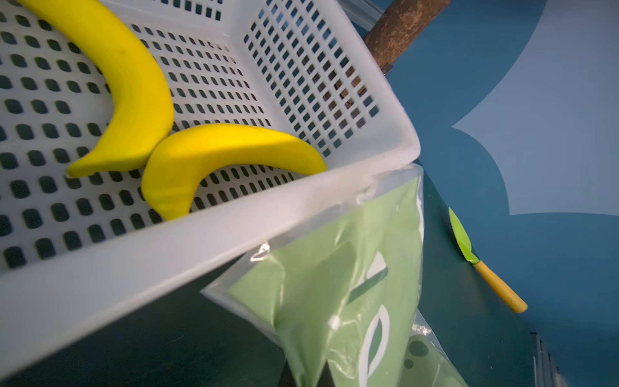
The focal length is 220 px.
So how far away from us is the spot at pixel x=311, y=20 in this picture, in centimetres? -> 20.4 cm or so.
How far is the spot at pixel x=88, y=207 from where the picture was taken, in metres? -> Maybe 0.120 m.
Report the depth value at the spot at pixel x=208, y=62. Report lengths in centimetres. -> Roughly 21.6 cm from the viewpoint.
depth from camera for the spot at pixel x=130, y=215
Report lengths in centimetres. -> The spot at pixel x=130, y=215 sits about 13.0 cm away.
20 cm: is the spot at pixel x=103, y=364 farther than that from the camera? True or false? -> false
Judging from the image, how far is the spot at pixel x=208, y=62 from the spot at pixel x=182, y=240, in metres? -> The distance is about 0.218 m.
